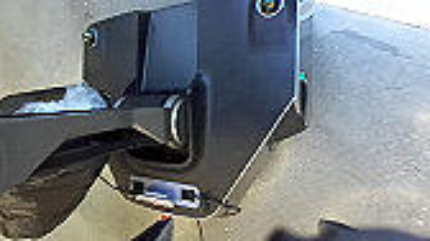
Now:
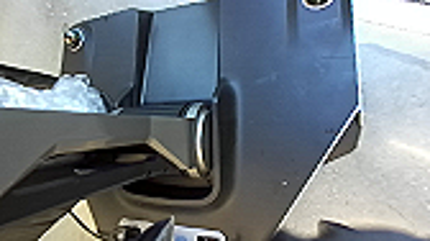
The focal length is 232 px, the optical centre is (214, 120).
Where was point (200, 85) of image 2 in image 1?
[187, 75]
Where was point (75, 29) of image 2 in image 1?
[91, 29]
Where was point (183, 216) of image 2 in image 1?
[171, 175]
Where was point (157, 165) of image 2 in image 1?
[143, 139]
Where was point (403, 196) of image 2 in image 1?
[364, 166]
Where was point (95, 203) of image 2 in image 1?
[115, 162]
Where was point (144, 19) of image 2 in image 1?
[143, 20]
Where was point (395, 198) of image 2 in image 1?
[357, 168]
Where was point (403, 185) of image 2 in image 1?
[365, 158]
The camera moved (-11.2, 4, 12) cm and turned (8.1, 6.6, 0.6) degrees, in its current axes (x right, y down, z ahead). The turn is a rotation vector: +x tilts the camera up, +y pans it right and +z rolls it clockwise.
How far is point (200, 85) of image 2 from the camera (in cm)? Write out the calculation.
In image 1: (187, 75)
Lens distortion: small
Corrected for the turn = (187, 75) rotated by (-8.1, -6.6, -0.6) degrees = (160, 108)
Shift in x = 160 - 200 = -40 px
Pixels from centre = 160 - 214 = -54 px
Depth = (focal length × move right - pixels from centre × move ahead) / shift = (232 × (-11.2) - (-54) × 12) / (-40) = (-2598.4 - (-648)) / (-40) = -1950.4 / (-40) = 48.8 cm
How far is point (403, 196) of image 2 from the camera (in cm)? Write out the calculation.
In image 1: (364, 166)
Lens distortion: small
Corrected for the turn = (364, 166) rotated by (-8.1, -6.6, -0.6) degrees = (334, 196)
Shift in x = 334 - 403 = -69 px
Pixels from centre = 334 - 214 = 120 px
Depth = (focal length × move right - pixels from centre × move ahead) / shift = (232 × (-11.2) - 120 × 12) / (-69) = (-2598.4 - 1440) / (-69) = -4038.4 / (-69) = 58.5 cm
